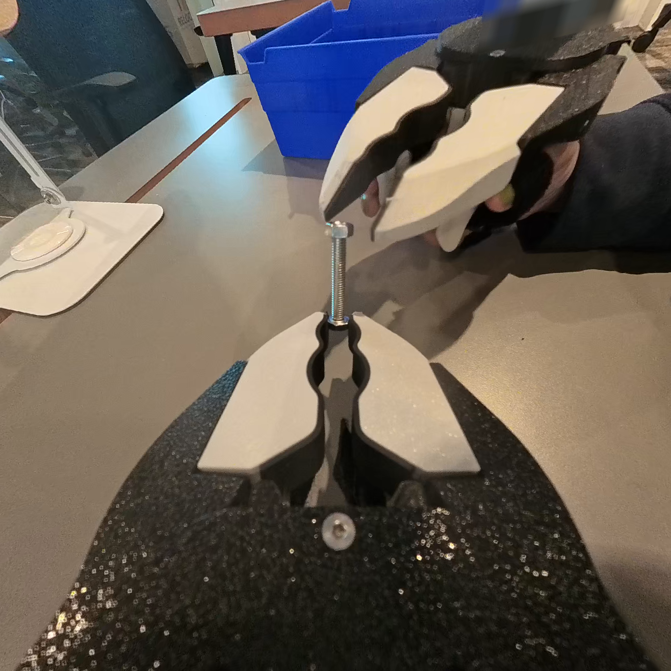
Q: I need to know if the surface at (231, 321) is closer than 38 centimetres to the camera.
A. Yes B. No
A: A
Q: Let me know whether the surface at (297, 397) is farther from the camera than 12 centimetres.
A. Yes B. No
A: B
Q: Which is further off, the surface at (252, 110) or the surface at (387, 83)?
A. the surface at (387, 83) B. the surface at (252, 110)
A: B
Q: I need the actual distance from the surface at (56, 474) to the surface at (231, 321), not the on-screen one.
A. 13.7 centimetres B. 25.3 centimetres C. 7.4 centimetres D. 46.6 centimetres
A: A
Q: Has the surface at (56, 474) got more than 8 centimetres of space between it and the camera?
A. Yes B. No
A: A
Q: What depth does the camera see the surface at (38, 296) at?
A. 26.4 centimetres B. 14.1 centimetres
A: A
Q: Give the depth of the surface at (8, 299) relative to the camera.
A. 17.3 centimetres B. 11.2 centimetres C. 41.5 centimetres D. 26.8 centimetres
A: D
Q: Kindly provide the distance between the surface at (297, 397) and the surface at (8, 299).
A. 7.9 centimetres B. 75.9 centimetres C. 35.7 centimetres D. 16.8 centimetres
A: C
